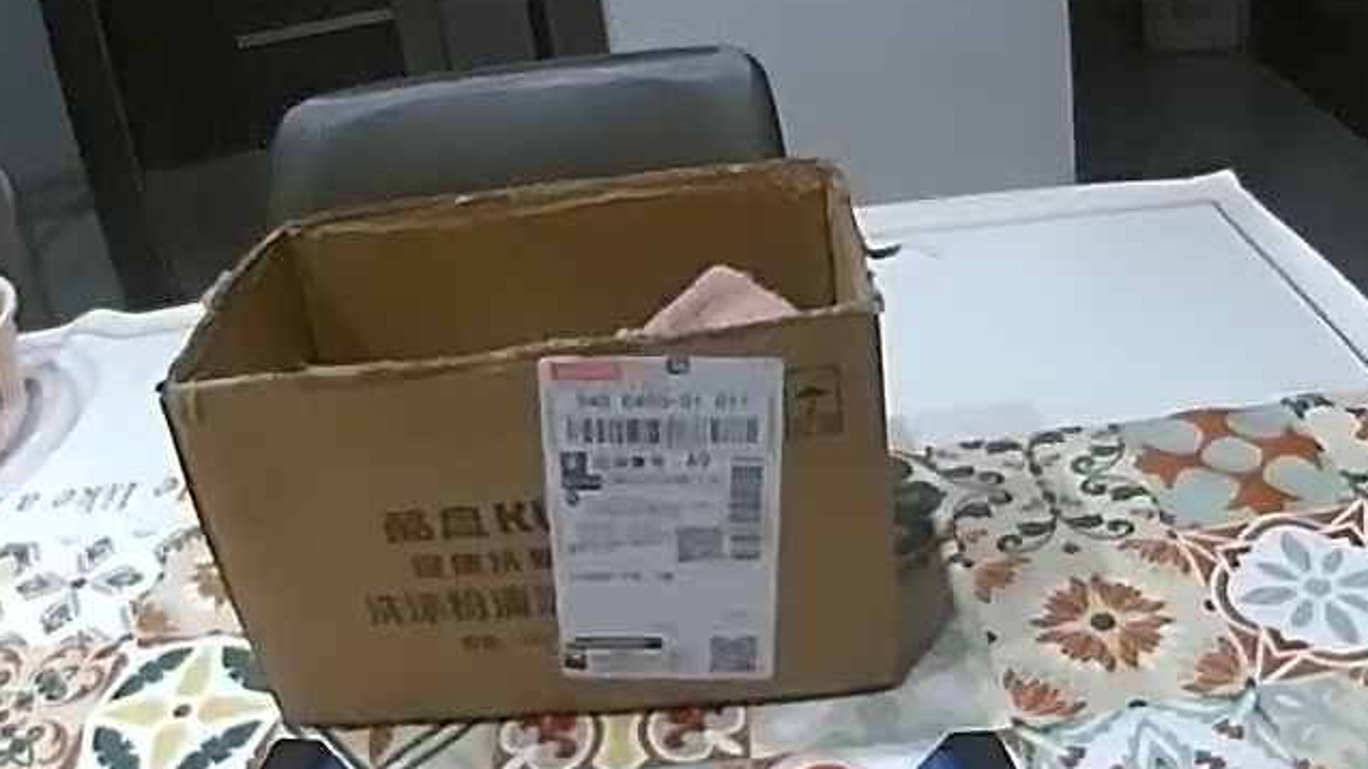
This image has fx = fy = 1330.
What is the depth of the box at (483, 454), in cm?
44.2
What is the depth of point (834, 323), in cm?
39.3
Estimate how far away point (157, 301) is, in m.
1.944
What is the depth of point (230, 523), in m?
0.443
